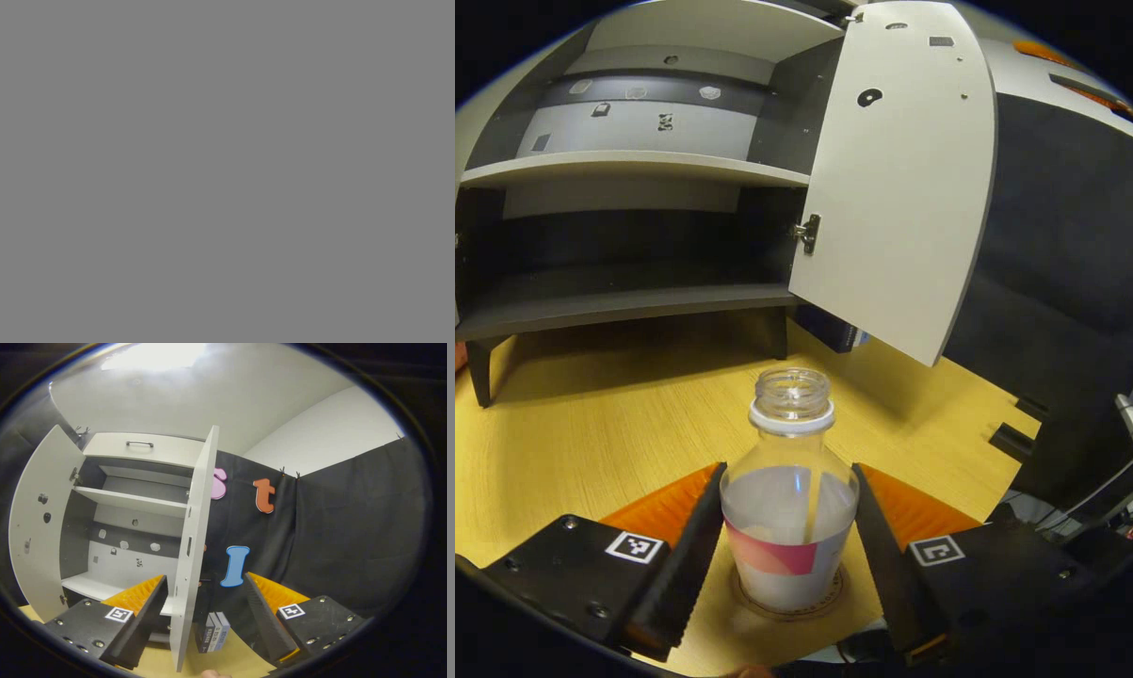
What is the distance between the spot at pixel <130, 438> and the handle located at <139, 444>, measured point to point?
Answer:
about 7.1 centimeters
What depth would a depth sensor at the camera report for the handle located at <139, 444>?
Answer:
about 49.6 centimeters
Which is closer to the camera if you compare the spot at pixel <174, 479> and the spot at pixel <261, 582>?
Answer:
the spot at pixel <261, 582>
